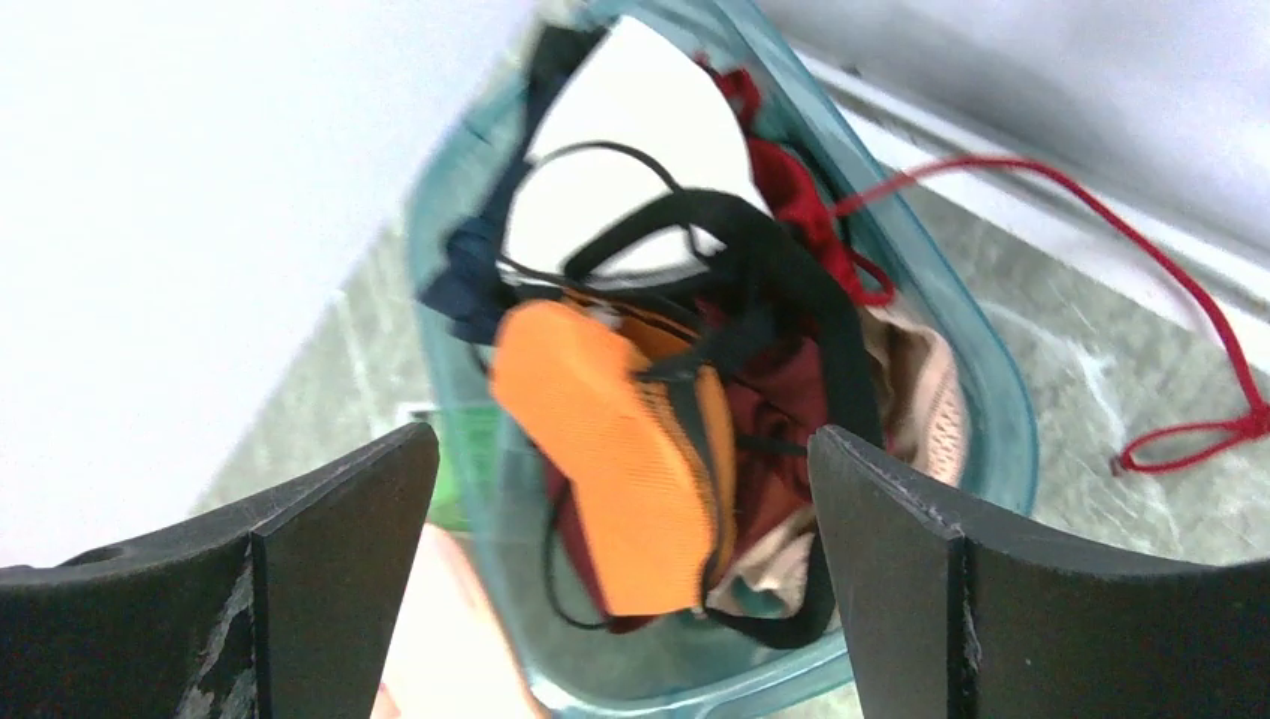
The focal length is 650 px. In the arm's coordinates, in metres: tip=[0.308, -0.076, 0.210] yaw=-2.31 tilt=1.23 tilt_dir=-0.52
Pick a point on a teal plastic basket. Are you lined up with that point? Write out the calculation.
Teal plastic basket: pixel (676, 670)
Where the gripper would land if it went straight down: (860, 498)
Gap right in the image ≈ -0.069 m
Gap up in the image ≈ -0.073 m
Image right, in the arm's axes = (cos(yaw), sin(yaw)) = (cos(-2.31), sin(-2.31)) = (-0.674, -0.739)
Image up, in the arm's axes = (-sin(yaw), cos(yaw)) = (0.739, -0.674)
Move = gap right × image right + gap up × image up = -0.069 × (-0.674, -0.739) + (-0.073) × (0.739, -0.674) = (-0.007, 0.100) m
Target = tip + move = (0.308, -0.076) + (-0.007, 0.100) = (0.301, 0.024) m
Length of the move = √((-0.007)² + 0.100²) = 0.100 m
Lined up (within 0.02 m)? 0.100 ≥ 0.02, so no
